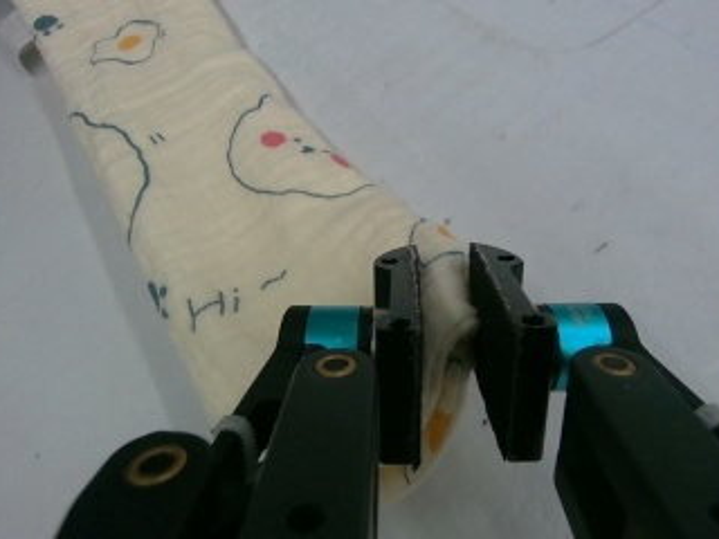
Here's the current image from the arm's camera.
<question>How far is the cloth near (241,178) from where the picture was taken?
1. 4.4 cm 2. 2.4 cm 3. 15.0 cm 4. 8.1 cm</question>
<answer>3</answer>
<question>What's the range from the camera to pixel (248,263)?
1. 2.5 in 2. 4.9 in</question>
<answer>2</answer>
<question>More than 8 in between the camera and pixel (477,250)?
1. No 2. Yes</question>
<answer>1</answer>
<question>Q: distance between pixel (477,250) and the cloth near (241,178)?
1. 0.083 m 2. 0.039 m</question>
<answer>1</answer>
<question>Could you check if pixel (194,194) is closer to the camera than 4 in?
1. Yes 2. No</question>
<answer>2</answer>
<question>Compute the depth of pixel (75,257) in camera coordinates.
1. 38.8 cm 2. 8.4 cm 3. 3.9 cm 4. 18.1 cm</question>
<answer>4</answer>
